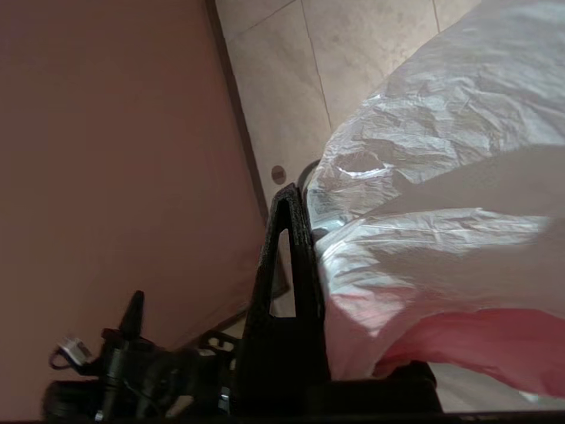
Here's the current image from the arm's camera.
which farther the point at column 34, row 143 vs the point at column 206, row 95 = point at column 206, row 95
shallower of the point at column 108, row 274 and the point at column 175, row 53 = point at column 108, row 274
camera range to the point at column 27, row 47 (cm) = 79.0
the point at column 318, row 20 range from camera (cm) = 94.5
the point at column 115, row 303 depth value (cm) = 87.0
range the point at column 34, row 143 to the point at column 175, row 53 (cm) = 45.6
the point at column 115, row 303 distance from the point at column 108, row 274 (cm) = 7.1
